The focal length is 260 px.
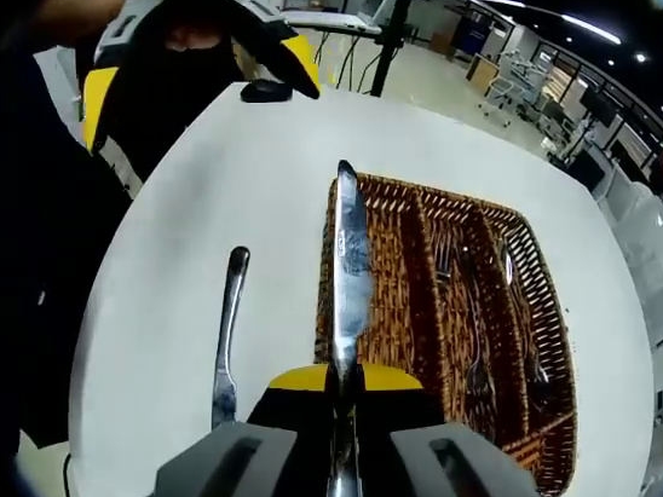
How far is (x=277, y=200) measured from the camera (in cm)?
28.0

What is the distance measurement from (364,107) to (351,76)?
274.6 centimetres

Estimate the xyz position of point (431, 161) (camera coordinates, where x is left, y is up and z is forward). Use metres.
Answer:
(-0.158, 0.140, 0.370)

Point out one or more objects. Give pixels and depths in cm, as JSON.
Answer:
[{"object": "basket", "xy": [473, 329], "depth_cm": 21.5}]

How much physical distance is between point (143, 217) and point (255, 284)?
16.7cm

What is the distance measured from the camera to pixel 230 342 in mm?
190

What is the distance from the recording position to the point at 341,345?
0.389 feet

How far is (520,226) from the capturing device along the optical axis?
265 mm

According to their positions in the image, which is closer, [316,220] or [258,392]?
[258,392]

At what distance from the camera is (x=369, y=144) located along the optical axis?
0.369 meters

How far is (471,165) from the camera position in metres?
0.393

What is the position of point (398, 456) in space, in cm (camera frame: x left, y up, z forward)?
(-1.7, -5.6, 5.0)

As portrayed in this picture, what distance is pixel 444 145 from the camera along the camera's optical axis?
16.28 inches

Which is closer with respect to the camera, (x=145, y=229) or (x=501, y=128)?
(x=145, y=229)

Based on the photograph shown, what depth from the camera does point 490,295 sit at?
0.721ft

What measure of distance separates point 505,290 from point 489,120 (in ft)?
11.826

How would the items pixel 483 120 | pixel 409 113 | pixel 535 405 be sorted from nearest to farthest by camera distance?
pixel 535 405 < pixel 409 113 < pixel 483 120

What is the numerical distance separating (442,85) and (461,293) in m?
4.075
